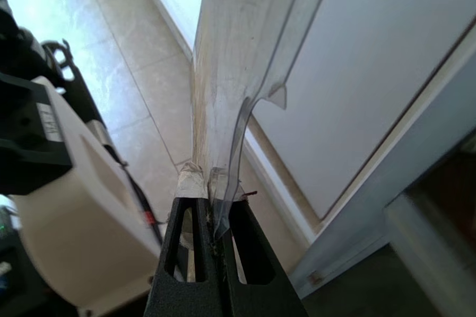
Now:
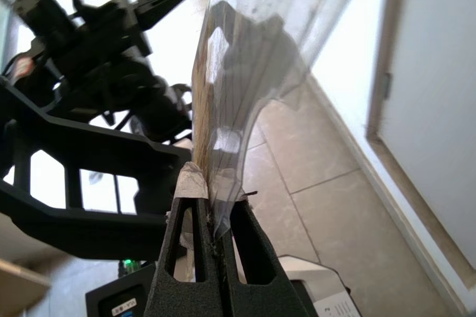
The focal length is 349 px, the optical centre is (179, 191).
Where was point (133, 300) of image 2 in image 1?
[5, 265]
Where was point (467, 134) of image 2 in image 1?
[310, 103]
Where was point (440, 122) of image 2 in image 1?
[292, 94]
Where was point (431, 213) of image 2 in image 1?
[290, 176]
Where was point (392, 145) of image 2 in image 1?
[259, 117]
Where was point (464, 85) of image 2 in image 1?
[306, 60]
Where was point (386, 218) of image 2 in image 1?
[256, 183]
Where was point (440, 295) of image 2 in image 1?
[298, 245]
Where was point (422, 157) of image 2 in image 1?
[281, 126]
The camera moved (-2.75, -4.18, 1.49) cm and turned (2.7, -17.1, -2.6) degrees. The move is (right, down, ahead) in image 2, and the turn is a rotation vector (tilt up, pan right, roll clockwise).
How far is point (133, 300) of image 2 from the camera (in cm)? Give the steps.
Same point in image 1: (5, 265)
Lens distortion: small
Without the rotation = (5, 265) rotated by (-2.7, 17.1, 2.6) degrees = (117, 269)
Parallax in y = 269 - 300 = -31 px
Pixels from centre = 269 - 191 = 78 px
Depth = (focal length · move down - pixels from centre · move ahead) / parallax = (349 · (-4.18) - 78 · 1.49) / (-31) = (-1458.82 - 116.22) / (-31) = -1575.04 / (-31) = 50.8 cm
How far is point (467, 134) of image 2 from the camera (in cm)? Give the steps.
Same point in image 1: (310, 103)
Lens distortion: small
Without the rotation = (310, 103) rotated by (-2.7, 17.1, 2.6) degrees = (450, 116)
Parallax in y = 116 - 134 = -18 px
Pixels from centre = 116 - 191 = -75 px
Depth = (focal length · move down - pixels from centre · move ahead) / parallax = (349 · (-4.18) - (-75) · 1.49) / (-18) = (-1458.82 - (-111.75)) / (-18) = -1347.07 / (-18) = 74.8 cm
